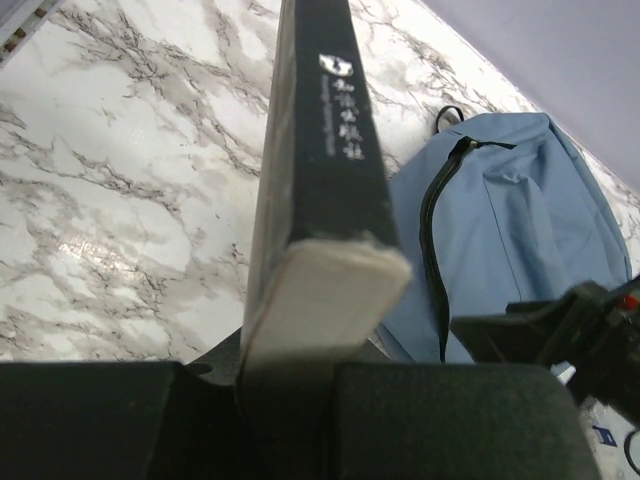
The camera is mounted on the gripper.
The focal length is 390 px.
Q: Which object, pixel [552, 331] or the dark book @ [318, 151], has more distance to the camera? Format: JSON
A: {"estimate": "pixel [552, 331]"}
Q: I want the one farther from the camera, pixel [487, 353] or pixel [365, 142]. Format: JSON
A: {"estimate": "pixel [487, 353]"}
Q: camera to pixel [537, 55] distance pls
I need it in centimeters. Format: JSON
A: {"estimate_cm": 63.0}
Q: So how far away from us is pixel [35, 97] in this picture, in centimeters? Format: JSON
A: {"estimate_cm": 34.3}
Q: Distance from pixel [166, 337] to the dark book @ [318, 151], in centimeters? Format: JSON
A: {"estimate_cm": 34.2}
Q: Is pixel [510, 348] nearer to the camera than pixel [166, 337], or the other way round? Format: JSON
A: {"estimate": "pixel [510, 348]"}
